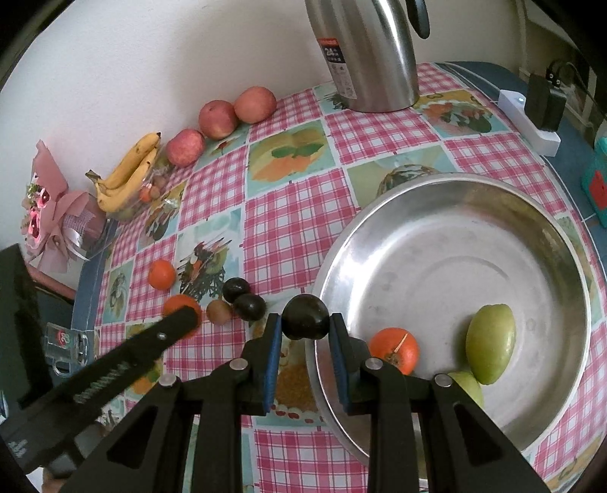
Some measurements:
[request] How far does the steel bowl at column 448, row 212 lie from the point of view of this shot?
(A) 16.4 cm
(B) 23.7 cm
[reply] A
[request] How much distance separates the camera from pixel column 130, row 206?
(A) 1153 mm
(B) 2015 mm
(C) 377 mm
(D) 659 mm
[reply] C
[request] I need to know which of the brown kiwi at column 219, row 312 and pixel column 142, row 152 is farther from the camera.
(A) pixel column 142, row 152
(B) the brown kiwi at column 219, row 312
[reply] A
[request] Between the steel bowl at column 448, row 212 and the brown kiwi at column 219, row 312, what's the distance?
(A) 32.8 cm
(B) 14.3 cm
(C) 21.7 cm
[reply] C
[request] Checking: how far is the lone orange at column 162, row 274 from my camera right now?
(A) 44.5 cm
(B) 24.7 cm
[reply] B
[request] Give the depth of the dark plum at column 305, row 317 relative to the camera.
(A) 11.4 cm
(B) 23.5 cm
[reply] A
